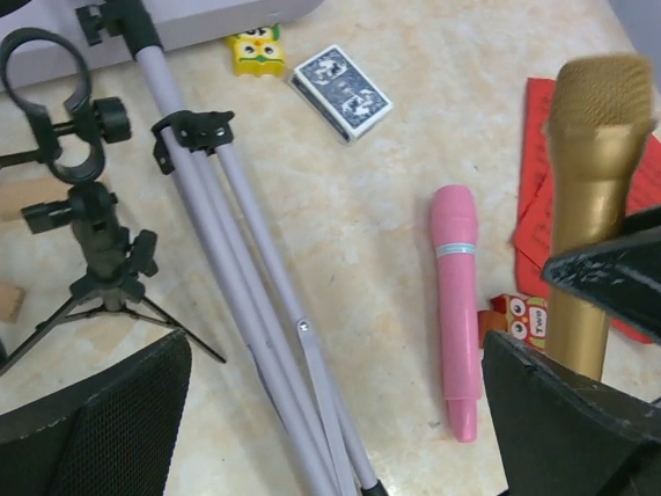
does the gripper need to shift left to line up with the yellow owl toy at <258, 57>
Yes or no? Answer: yes
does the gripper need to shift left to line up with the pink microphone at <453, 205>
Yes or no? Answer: no
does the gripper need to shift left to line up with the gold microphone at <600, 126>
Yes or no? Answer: no
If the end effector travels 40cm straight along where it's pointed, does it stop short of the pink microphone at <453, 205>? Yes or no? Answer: no
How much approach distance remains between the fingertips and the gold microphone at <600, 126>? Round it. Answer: 0.12m
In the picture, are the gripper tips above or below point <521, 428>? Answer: above
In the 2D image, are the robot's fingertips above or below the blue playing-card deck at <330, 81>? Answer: below
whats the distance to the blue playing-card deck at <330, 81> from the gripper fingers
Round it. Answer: 0.41m
